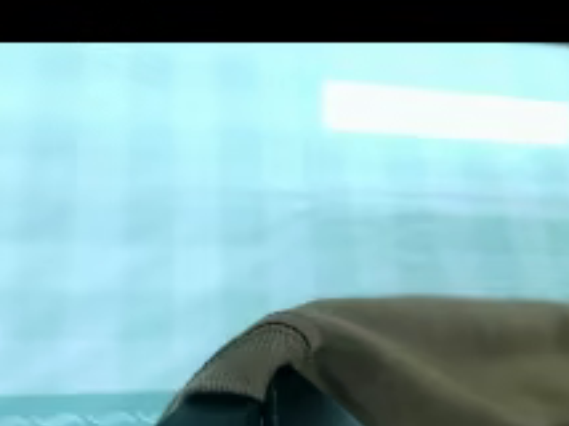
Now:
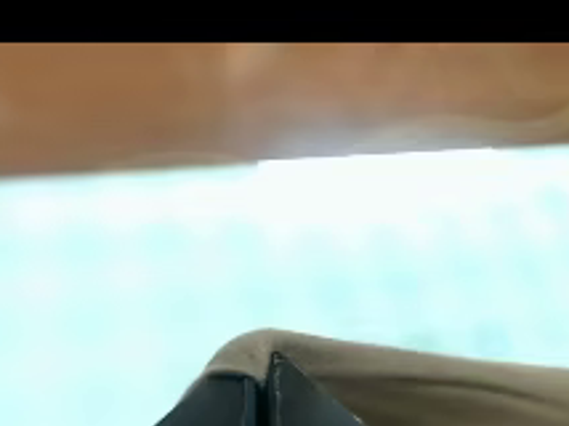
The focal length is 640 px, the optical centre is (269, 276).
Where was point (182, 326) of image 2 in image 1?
[238, 149]
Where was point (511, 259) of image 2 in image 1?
out of view
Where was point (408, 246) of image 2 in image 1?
[488, 116]
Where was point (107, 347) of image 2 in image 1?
[157, 154]
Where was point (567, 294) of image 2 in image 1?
out of view
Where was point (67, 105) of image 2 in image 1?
out of view
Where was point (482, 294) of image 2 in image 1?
[559, 180]
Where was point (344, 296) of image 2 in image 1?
[412, 153]
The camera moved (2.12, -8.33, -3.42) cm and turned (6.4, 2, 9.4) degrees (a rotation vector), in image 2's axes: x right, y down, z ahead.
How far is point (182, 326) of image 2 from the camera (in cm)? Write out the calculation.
Same point in image 1: (238, 149)
Lens distortion: small
With the camera's turn undone = (238, 149) rotated by (-6.4, -2, -9.4) degrees = (202, 230)
Shift in y = 230 - 326 = -96 px
Pixels from centre = 230 - 276 = -46 px
Depth = (focal length * move down - pixels from centre * move ahead) / shift = (640 * (-8.33) - (-46) * (-3.42)) / (-96) = (-5331.2 - 157.32) / (-96) = -5488.52 / (-96) = 57.2 cm
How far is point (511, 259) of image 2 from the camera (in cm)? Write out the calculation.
Same point in image 1: out of view, so can't triangulate
Estimated depth ~ 69.3 cm
